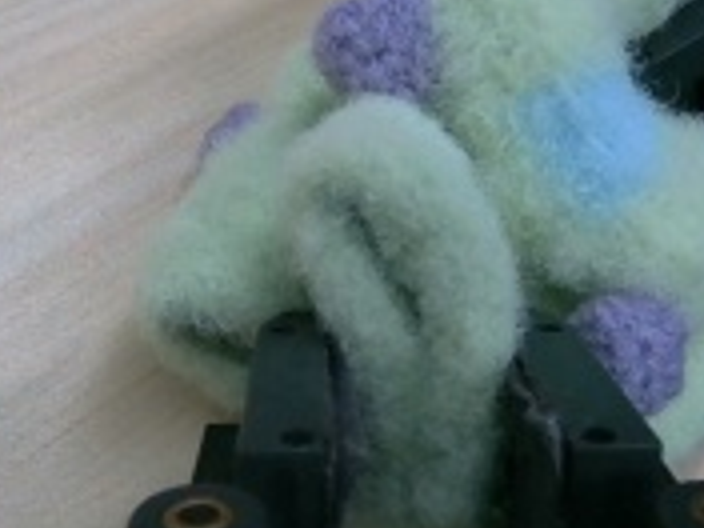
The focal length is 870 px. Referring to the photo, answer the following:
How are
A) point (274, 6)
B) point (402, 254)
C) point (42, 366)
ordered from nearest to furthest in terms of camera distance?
1. point (402, 254)
2. point (42, 366)
3. point (274, 6)

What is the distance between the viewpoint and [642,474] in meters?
0.068

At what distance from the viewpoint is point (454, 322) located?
0.281ft

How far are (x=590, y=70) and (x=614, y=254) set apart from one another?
0.090ft

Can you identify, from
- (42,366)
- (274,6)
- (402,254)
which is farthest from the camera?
(274,6)

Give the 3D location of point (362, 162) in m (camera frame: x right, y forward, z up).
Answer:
(0.001, 0.085, 0.010)

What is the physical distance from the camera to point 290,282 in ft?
0.315

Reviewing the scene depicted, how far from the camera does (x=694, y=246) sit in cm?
10.6

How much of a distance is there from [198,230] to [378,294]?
2.4cm

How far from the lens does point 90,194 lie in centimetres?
12.4

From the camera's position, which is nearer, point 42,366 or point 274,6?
point 42,366

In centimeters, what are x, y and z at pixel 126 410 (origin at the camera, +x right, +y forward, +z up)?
(-2.9, 11.2, -1.9)

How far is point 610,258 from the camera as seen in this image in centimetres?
9.9

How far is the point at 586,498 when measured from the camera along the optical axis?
0.226 feet

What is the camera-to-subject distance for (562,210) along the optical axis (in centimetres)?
9.9

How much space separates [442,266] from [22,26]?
82 millimetres

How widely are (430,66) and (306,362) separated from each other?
36 millimetres

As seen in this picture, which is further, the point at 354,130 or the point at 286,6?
the point at 286,6

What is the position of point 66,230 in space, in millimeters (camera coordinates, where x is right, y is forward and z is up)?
(-39, 119, 5)

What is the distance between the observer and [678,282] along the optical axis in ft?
0.334

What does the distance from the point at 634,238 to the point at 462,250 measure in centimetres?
2.6

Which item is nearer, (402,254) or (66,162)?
(402,254)
